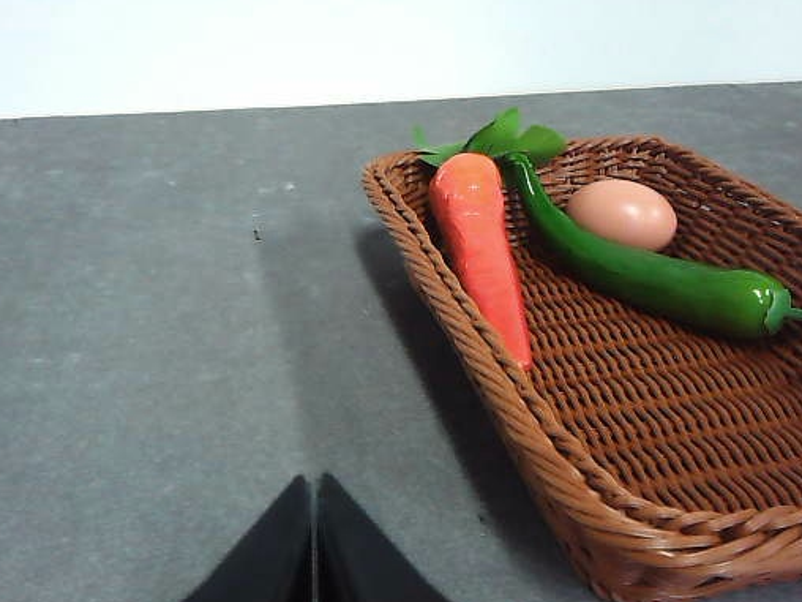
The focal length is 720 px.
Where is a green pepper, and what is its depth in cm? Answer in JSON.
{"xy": [739, 304], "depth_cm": 32.4}
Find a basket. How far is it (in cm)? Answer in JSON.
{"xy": [655, 435], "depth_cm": 29.4}
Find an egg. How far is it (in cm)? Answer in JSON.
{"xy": [624, 210], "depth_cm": 40.0}
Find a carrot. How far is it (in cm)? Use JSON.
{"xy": [466, 187], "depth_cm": 37.9}
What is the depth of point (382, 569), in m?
0.09
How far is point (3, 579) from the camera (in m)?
0.26
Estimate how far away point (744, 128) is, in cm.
64.6
